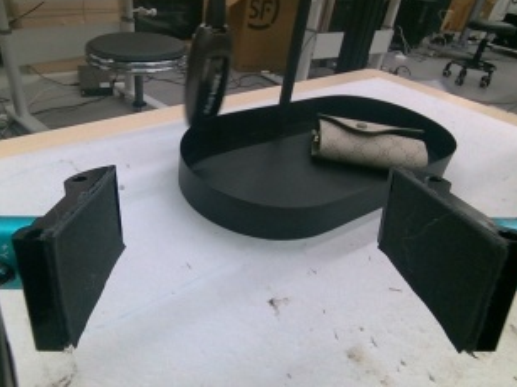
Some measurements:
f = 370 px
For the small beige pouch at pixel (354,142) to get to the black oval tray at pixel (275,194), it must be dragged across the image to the left.
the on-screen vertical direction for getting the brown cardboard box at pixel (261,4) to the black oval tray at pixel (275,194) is down
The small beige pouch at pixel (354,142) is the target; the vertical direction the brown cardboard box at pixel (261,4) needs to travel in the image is down.
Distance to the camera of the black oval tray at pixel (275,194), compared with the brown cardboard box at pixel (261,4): closer.
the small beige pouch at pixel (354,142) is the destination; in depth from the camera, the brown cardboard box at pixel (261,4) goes closer
